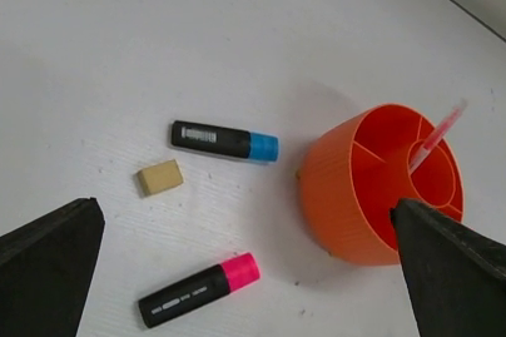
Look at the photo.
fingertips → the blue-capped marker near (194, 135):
289 mm
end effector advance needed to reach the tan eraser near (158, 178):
158 mm
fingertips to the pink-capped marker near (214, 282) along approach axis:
90 mm
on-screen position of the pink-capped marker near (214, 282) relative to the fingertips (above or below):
below
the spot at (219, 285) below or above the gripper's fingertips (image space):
below
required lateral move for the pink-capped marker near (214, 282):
left
